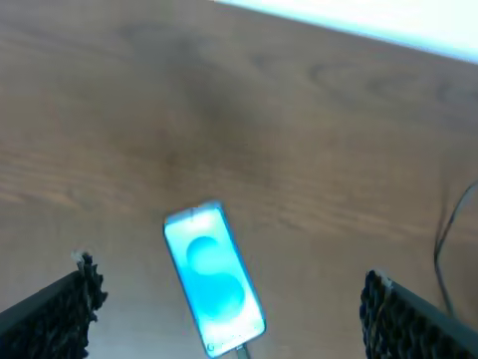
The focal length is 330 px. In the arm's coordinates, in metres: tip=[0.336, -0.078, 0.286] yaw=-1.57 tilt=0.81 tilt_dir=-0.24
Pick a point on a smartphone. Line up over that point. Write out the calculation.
Smartphone: at (217, 285)
Where the gripper would land: (167, 288)
Offset right in the image ~ 0.056 m
Offset up in the image ~ 0.003 m
Image right, in the arm's axes = (cos(yaw), sin(yaw)) = (cos(-1.57), sin(-1.57)) = (0.001, -1.000)
Image up, in the arm's axes = (-sin(yaw), cos(yaw)) = (1.000, 0.001)
Move = offset right * image right + offset up * image up = 0.056 * (0.001, -1.000) + 0.003 * (1.000, 0.001) = (0.003, -0.056) m
Goal = tip + move = (0.336, -0.078) + (0.003, -0.056) = (0.339, -0.134) m
Distance to move = sqrt(0.003**2 + (-0.056)**2) = 0.056 m
Lined up already (within 0.02 m)? 0.056 >= 0.02, so no
